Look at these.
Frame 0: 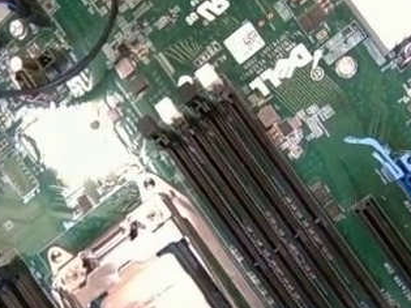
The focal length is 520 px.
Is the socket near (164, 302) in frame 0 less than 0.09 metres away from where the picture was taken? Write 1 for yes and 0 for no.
0
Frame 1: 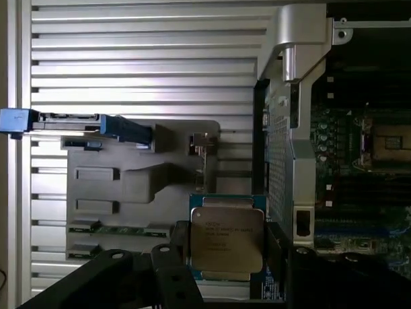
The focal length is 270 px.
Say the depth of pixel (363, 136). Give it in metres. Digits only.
0.339
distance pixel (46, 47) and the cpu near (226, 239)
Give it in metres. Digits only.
0.407
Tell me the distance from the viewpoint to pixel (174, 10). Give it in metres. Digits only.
0.373
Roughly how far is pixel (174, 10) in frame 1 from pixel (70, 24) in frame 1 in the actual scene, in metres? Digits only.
0.154
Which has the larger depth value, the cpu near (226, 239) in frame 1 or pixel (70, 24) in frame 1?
pixel (70, 24) in frame 1
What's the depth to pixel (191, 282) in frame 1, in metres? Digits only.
0.080
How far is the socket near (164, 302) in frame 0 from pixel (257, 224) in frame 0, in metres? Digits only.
0.051
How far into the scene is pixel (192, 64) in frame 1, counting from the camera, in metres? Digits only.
0.373
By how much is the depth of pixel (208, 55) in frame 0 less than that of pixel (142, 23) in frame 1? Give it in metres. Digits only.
0.161
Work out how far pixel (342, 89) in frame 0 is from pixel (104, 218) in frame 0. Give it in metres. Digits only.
0.114
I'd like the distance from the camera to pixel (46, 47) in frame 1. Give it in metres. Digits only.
0.390
